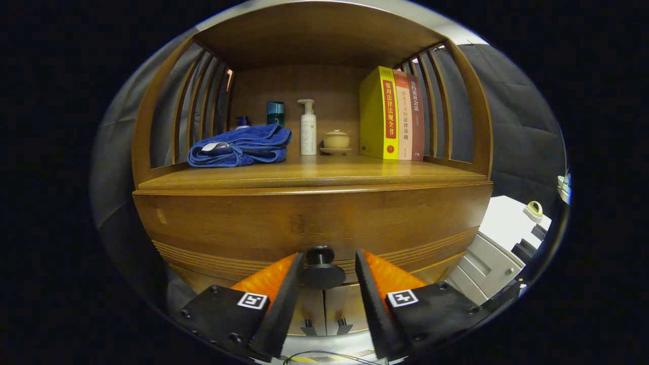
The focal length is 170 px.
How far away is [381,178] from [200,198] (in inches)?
7.09

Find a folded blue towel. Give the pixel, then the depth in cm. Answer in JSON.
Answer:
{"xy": [241, 147], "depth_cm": 22.0}

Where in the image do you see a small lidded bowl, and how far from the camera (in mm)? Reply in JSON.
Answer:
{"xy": [335, 141], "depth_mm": 411}

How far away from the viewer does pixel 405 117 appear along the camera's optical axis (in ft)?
1.053

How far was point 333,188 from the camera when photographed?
14.4 centimetres

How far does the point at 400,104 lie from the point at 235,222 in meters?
0.403

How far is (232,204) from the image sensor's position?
0.131m

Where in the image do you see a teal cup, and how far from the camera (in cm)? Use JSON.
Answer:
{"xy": [276, 112], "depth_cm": 39.8}

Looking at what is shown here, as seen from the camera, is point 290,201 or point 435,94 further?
point 435,94

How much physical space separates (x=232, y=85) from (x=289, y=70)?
19.6 centimetres

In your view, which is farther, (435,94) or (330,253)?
(435,94)

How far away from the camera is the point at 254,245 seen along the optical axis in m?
0.142

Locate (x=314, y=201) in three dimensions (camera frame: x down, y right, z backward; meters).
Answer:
(0.011, -0.012, -0.140)

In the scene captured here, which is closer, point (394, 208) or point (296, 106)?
point (394, 208)

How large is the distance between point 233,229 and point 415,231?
19.6cm

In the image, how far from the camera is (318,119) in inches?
18.12

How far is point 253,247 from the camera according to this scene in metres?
0.143

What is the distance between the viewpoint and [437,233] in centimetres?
17.7

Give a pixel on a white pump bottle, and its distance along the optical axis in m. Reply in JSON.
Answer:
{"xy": [307, 128], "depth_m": 0.426}

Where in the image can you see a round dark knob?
(320, 267)

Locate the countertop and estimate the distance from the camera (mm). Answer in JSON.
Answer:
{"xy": [314, 174], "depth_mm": 155}

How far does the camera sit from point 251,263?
0.481ft

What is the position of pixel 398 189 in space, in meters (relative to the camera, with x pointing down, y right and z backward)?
(0.000, 0.068, -0.151)
